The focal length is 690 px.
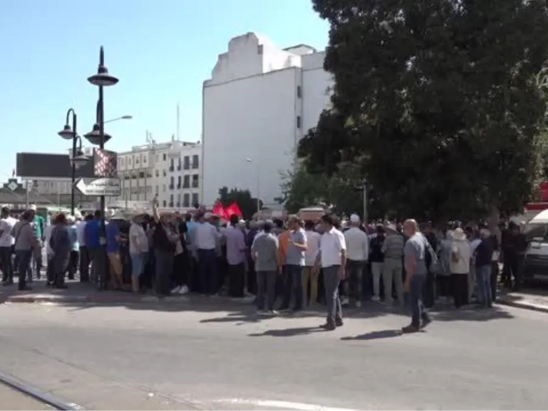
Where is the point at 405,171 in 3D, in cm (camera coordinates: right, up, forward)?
(363, 94, 1916)

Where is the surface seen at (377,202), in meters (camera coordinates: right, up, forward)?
(3.16, 0.09, 21.23)

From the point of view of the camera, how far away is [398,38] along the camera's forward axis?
57.8 feet

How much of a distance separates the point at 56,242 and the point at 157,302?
9.59 feet

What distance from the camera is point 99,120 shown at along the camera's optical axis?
55.7 ft

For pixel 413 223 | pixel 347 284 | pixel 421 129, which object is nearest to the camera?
pixel 413 223

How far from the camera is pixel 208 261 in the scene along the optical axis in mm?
15357

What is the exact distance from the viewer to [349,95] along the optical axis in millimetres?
18108

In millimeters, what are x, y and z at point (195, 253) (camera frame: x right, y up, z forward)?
(-1738, -1069, 15480)

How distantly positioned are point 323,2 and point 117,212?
28.0 feet

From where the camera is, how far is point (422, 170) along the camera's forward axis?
18570 mm

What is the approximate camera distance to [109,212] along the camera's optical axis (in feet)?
92.5

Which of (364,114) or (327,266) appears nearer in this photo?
(327,266)

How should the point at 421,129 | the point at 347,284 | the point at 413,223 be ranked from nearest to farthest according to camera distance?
the point at 413,223 → the point at 347,284 → the point at 421,129

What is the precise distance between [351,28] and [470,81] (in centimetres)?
348

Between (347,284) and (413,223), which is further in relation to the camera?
(347,284)

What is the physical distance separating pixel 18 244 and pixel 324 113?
9501 millimetres

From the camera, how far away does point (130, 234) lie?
1506 cm

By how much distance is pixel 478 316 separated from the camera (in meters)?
13.9

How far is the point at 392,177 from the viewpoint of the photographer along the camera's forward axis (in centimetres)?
1964

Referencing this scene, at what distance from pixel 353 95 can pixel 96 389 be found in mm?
12395

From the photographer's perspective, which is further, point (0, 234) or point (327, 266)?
point (0, 234)

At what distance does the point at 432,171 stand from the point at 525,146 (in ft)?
8.00
